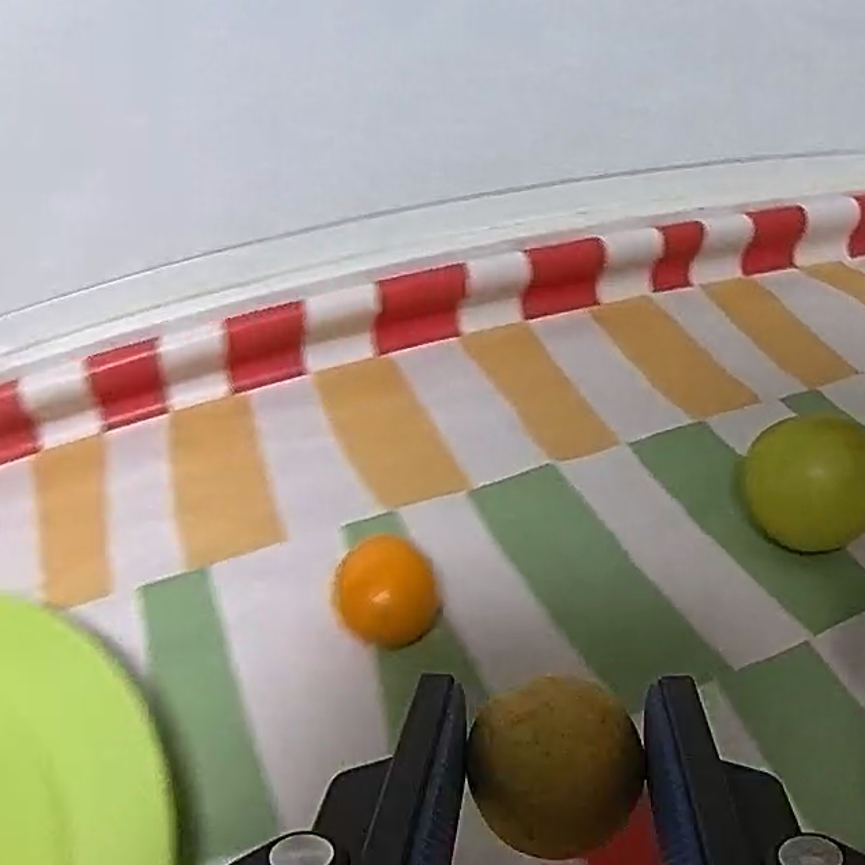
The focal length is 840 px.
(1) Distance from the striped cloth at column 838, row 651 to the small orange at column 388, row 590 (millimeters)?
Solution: Approx. 143 millimeters
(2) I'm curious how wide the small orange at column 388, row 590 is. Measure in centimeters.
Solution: Approx. 3 centimeters
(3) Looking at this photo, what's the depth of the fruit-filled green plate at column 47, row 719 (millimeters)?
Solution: Approx. 213 millimeters
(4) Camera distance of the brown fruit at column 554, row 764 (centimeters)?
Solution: Approx. 11 centimeters
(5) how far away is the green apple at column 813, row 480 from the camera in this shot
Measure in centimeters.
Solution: Approx. 27 centimeters
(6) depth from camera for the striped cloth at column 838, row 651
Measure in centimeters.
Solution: Approx. 26 centimeters
